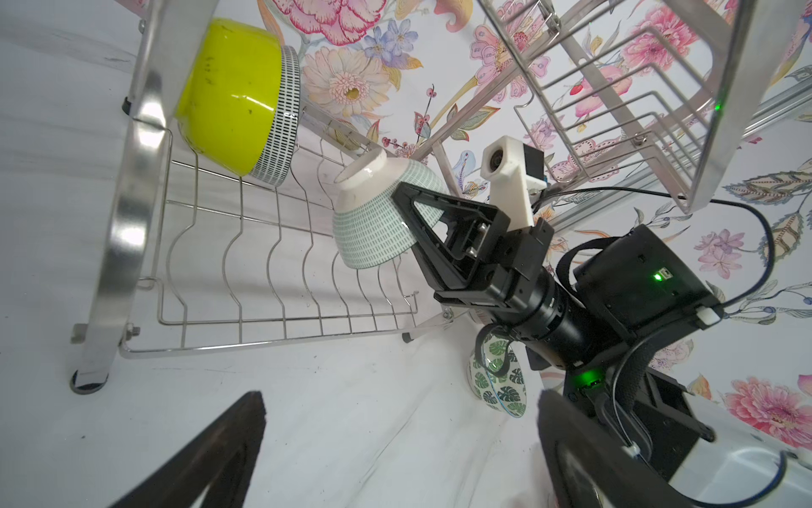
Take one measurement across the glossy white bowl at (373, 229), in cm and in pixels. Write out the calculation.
Actual size ≈ 9.4 cm
Edges: (343, 261), (407, 158)
Size in pixels = √((407 - 343)² + (261 - 158)²) = 121 px
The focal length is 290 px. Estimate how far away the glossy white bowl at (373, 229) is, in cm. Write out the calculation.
Depth = focal length × actual size / size in pixels = 290 × 9.4 / 121 = 22.5 cm
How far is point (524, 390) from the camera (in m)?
0.477
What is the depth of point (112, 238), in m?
0.108
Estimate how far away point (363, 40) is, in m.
0.424
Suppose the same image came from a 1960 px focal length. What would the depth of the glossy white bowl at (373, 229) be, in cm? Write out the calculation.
Depth = focal length × actual size / size in pixels = 1960 × 9.4 / 121 = 152.3 cm
